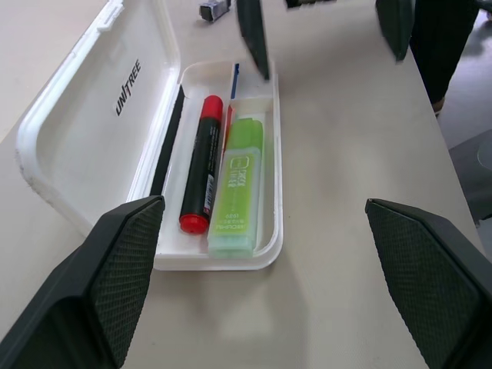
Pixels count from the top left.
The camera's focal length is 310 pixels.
Q: Ignore everything else; how wide is the lime-green highlighter seen at (x=233, y=228)?
A: It measures about 2.5 centimetres.
Q: Guess how far the lime-green highlighter seen at (x=233, y=228) is from the lens.
A: Maybe 16.7 centimetres.
